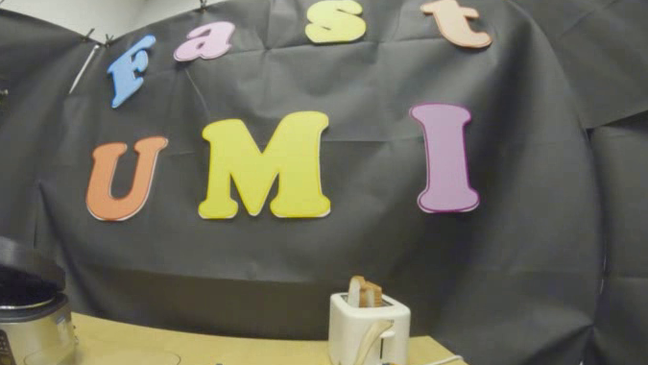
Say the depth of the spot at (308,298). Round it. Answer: 27 in
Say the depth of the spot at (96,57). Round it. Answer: 43 in
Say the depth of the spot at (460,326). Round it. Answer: 26 in
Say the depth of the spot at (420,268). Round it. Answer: 27 in
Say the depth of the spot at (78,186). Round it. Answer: 34 in
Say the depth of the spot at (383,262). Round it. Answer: 27 in
